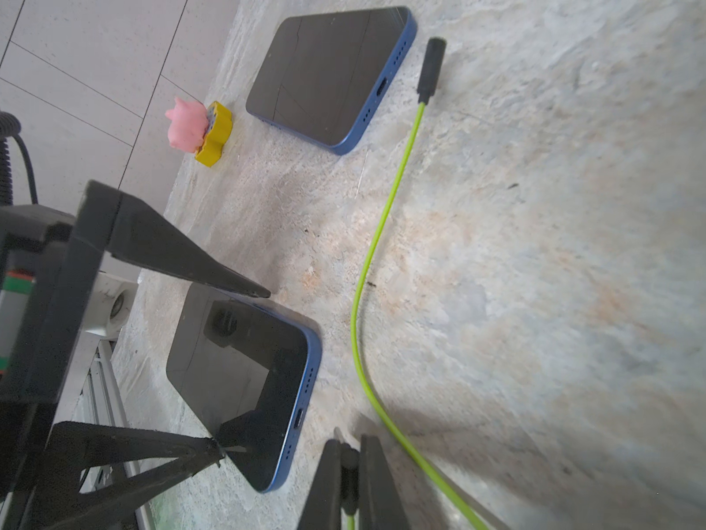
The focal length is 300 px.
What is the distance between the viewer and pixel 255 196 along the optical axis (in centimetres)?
21.9

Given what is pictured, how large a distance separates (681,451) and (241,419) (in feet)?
0.521

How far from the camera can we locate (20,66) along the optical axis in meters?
0.329

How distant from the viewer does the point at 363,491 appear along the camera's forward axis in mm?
70

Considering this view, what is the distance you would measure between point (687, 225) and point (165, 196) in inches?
20.21

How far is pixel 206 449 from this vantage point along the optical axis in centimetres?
15.2

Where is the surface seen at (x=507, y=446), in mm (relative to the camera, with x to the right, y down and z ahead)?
(42, 47, 79)

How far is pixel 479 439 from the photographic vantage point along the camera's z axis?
8.4 cm

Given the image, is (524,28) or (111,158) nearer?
(524,28)

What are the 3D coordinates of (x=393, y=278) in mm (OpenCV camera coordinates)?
(16, 6, 120)

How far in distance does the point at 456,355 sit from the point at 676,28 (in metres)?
0.101

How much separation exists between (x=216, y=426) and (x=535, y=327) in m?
0.166

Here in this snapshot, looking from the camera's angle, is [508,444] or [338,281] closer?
[508,444]

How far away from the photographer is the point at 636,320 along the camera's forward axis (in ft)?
0.231

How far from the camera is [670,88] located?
0.080 metres

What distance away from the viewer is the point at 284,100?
0.207 meters

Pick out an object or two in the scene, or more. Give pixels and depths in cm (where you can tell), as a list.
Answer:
- yellow-green earphone cable [370, 257]
- small black plug [349, 468]: 7.7 cm

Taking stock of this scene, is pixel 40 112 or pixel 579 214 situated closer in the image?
pixel 579 214
